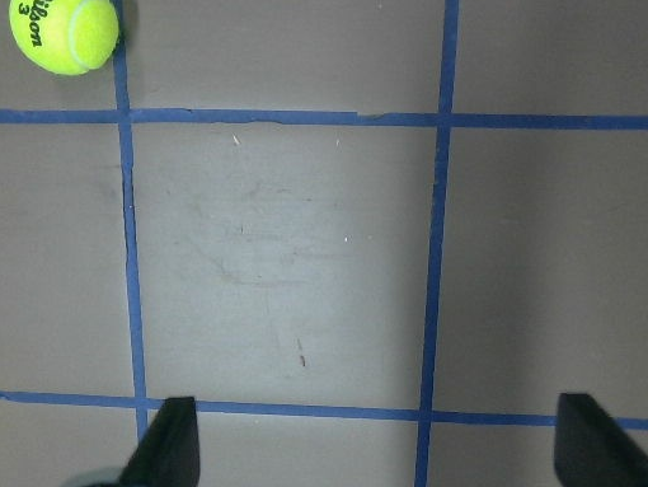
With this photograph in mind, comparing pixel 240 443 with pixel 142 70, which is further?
pixel 240 443

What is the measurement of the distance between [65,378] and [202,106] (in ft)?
0.84

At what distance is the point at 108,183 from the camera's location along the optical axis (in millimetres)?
461

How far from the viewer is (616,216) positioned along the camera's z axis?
43.9 cm

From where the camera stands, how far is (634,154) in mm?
428

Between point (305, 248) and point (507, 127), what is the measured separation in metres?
0.17

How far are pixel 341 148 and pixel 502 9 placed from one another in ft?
0.48

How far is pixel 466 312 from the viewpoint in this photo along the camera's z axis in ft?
1.52

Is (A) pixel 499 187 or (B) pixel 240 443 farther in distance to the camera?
(B) pixel 240 443

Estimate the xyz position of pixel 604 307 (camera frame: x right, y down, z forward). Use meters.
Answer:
(0.216, 0.049, 0.453)

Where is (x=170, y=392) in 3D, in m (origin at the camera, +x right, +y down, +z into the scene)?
(-0.128, 0.124, 0.495)

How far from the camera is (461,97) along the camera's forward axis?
42.9 centimetres

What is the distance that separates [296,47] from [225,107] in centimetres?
6.7

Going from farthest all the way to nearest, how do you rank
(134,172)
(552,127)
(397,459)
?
1. (397,459)
2. (134,172)
3. (552,127)

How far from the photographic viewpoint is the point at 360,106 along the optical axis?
436mm

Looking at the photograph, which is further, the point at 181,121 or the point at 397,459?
the point at 397,459

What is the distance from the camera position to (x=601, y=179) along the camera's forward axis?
0.43 metres

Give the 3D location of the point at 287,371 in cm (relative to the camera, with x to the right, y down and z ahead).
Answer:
(-3.0, 10.5, 48.4)

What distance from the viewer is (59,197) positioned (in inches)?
18.35

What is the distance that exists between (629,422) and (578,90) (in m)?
0.27

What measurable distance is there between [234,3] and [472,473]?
0.41 m

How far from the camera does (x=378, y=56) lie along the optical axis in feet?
1.40

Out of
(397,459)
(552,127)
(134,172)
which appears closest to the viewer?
(552,127)
